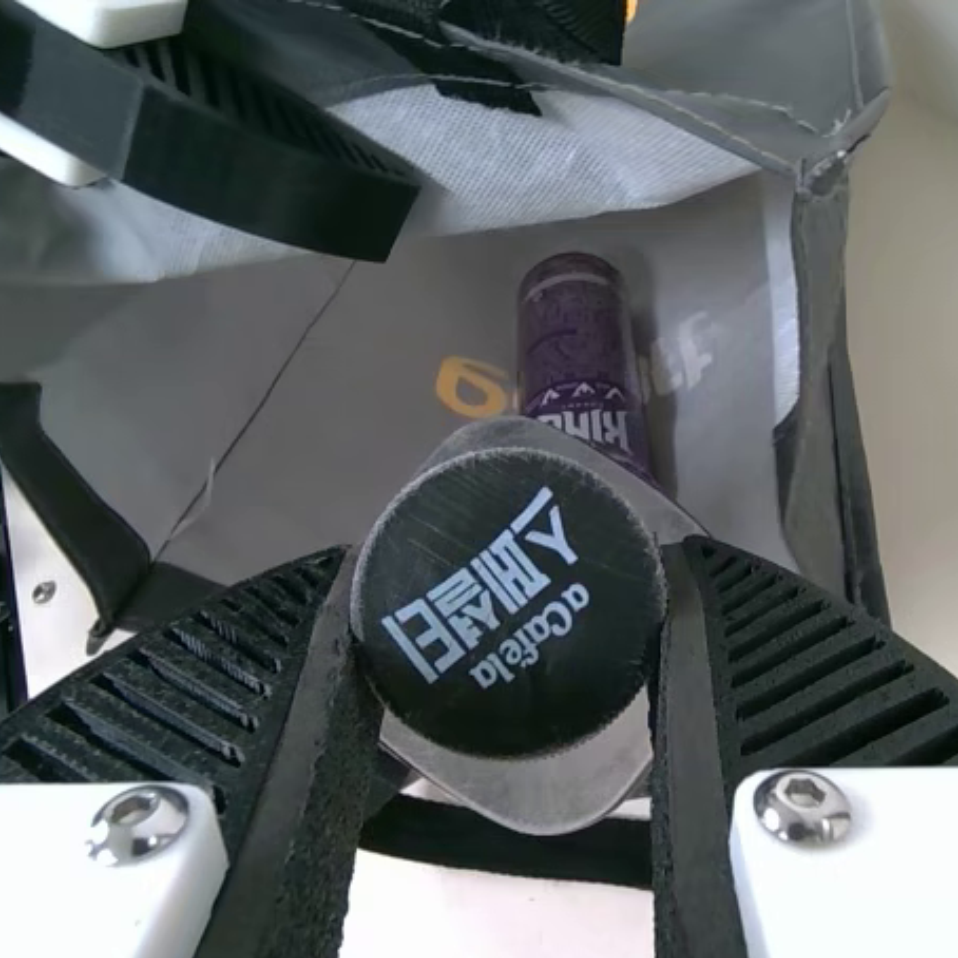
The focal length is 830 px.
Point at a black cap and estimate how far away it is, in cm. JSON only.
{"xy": [507, 596], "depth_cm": 9.7}
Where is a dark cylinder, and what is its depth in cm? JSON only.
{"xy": [579, 359], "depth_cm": 35.2}
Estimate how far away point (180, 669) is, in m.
0.088
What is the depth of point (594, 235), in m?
0.414
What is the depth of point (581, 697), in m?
0.098
